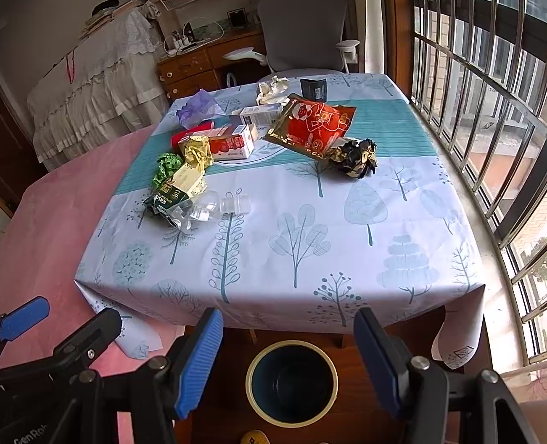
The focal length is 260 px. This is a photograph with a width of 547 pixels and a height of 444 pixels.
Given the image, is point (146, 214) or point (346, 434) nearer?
point (146, 214)

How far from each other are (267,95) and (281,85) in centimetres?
4.4

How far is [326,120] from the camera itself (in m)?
0.409

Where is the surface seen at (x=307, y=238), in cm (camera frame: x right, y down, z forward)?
(4.2, 2.0, 31.8)

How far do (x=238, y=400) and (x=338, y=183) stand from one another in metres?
0.818

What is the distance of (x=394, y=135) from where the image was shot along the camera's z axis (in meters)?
0.421

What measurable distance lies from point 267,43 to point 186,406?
1490mm

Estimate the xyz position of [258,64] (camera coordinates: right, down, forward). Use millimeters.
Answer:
(-104, -998, 1404)

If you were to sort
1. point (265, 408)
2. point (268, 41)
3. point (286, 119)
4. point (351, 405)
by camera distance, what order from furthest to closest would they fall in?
point (268, 41) → point (351, 405) → point (265, 408) → point (286, 119)

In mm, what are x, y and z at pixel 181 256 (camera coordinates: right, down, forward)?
(-131, 46, 348)

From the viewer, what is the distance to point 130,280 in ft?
1.122

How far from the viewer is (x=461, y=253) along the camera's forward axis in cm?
25.4

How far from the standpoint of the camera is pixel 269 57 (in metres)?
1.209

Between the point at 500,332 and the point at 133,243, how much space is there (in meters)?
0.850

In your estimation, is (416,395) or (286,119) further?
(286,119)

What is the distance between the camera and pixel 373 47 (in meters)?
0.961

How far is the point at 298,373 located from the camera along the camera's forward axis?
727 mm

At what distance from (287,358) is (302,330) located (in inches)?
16.04

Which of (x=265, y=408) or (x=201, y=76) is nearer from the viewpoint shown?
(x=265, y=408)

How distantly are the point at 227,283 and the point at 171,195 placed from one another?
175 mm

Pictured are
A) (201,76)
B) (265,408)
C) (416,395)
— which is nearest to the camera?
(416,395)

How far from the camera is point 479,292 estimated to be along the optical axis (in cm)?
23.4

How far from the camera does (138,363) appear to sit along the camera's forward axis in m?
0.456
